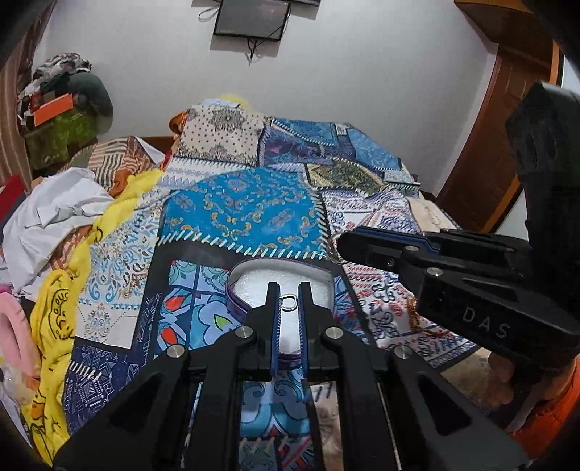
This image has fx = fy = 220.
distance between the patchwork bedspread at 239,210 and the heart-shaped jewelry box at 250,279	12 cm.
the patchwork bedspread at 239,210 camera range	30 cm.
depth excess of the spot at pixel 409,145 over the spot at pixel 314,281	140 cm.
the heart-shaped jewelry box at 250,279 distance to camera	20 cm.
the spot at pixel 328,348 z-depth	7 cm.
